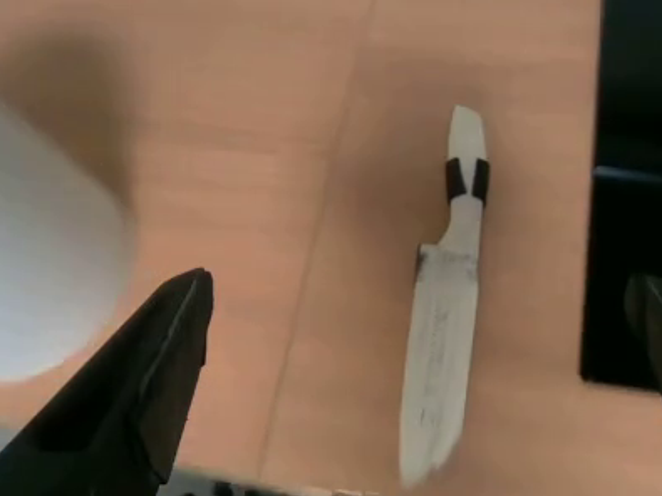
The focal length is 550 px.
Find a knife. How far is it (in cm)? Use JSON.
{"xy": [439, 362], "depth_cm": 37.1}
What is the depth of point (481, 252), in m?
0.412
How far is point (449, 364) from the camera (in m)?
0.369
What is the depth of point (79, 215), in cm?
36.0
